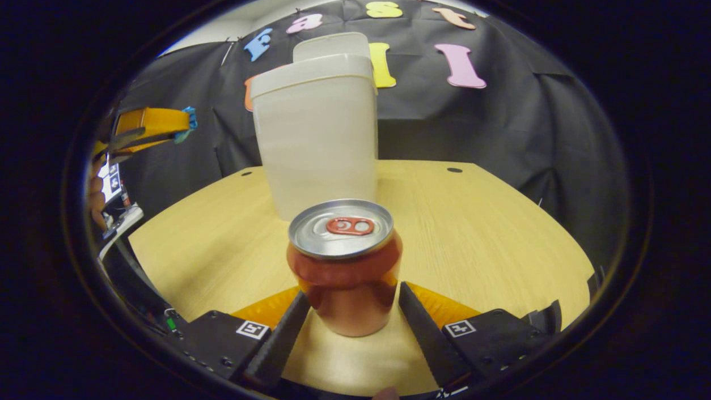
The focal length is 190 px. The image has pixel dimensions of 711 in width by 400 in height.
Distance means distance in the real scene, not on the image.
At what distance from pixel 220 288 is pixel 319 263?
20.5cm

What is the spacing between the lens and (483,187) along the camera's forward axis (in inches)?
15.40

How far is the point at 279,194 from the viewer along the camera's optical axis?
0.975ft

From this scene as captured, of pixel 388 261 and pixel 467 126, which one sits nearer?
pixel 388 261

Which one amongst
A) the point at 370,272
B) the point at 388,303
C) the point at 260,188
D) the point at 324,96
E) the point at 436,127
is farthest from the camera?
the point at 436,127

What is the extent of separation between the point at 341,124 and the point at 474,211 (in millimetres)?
290

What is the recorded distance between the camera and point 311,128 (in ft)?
0.764

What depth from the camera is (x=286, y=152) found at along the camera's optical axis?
10.05 inches

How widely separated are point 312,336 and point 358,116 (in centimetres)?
29.5

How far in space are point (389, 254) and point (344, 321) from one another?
0.066 metres

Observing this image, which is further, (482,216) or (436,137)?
(436,137)

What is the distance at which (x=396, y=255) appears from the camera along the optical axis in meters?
0.089

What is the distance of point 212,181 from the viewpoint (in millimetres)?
900

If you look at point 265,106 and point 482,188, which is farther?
point 482,188

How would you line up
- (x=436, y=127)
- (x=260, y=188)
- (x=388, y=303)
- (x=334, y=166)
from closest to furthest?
(x=388, y=303) < (x=334, y=166) < (x=260, y=188) < (x=436, y=127)

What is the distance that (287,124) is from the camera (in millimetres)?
232

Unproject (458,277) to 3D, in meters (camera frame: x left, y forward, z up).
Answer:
(-0.115, 0.159, -0.096)

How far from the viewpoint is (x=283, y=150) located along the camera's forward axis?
254 mm

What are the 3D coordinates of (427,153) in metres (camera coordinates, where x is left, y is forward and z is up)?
(-0.296, 0.679, 0.218)

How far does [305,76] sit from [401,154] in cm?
58.6

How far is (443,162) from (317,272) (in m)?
0.722

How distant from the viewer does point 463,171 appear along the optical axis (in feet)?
1.736

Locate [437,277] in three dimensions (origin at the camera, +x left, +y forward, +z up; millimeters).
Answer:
(-90, 167, -95)
